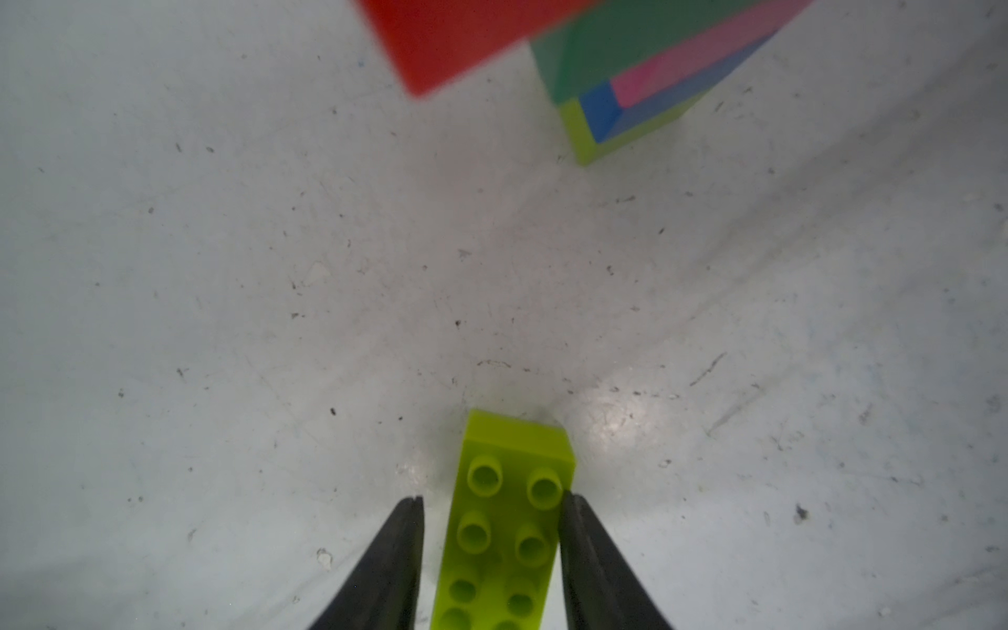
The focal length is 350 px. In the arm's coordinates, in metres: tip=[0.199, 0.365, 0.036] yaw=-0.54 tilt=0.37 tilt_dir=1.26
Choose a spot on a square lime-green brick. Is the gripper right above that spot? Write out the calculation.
Square lime-green brick: at (516, 464)
Where the gripper would land: (492, 516)
Error right in the image ≈ 0.006 m
Error up in the image ≈ 0.013 m
Image right, in the arm's axes = (cos(yaw), sin(yaw)) = (cos(-0.54), sin(-0.54)) = (0.858, -0.514)
Image up, in the arm's axes = (-sin(yaw), cos(yaw)) = (0.514, 0.858)
Move = error right · image right + error up · image up = 0.006 · (0.858, -0.514) + 0.013 · (0.514, 0.858) = (0.012, 0.008) m
Target = tip + move = (0.199, 0.365) + (0.012, 0.008) = (0.211, 0.373) m
Length of the move = √(0.012² + 0.008²) = 0.014 m
Lined up (within 0.02 m)? 0.014 < 0.02, so yes
